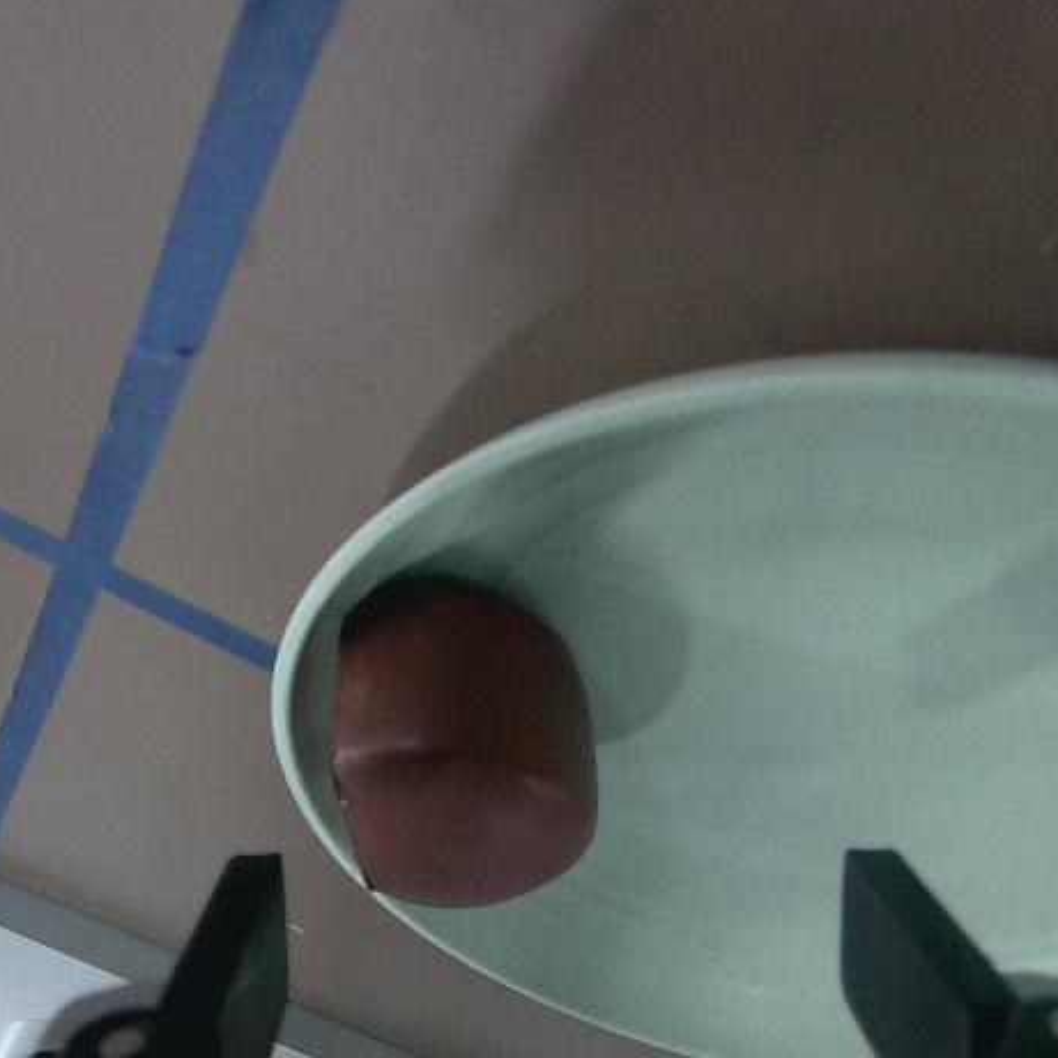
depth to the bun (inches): 6
